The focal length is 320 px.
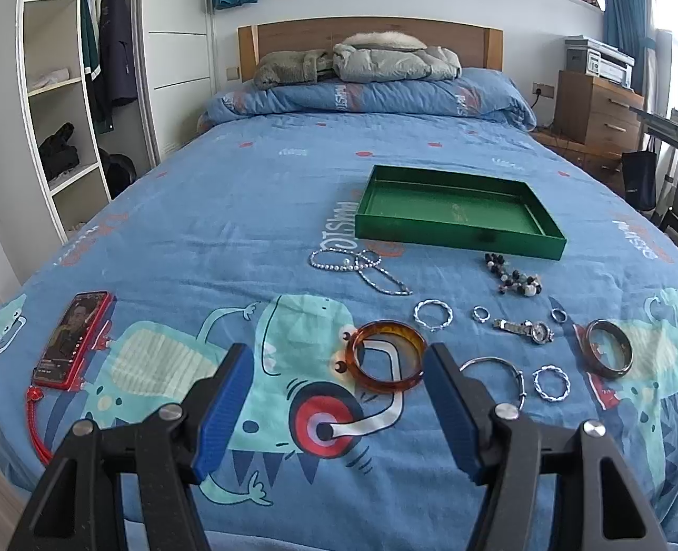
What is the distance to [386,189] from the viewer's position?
1.830 feet

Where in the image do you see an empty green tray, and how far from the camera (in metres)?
[459,236], 0.392 metres

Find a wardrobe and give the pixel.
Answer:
[69, 81]

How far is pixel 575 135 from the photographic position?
139.8 cm

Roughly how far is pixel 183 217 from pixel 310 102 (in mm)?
997

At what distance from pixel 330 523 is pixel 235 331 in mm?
203

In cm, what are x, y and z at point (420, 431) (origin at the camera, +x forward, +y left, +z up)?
(22.7, -6.3, -12.2)

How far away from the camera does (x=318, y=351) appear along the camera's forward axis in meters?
0.29

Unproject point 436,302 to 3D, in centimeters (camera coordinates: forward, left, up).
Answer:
(32.9, -10.2, -2.9)

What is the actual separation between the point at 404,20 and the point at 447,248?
1684 millimetres

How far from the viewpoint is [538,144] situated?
101.9 centimetres

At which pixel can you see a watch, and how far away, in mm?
(528, 328), 283 mm

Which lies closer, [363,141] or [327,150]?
[327,150]

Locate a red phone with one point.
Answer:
[72, 339]

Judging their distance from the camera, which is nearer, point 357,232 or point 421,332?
point 421,332

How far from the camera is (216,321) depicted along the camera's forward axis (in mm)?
322

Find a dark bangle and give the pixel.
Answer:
(609, 348)

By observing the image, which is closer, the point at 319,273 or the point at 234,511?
the point at 234,511

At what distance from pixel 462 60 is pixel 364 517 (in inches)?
78.71

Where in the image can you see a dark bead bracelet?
(515, 276)

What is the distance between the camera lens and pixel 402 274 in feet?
1.21

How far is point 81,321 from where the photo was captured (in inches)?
12.64

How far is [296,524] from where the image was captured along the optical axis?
174 millimetres
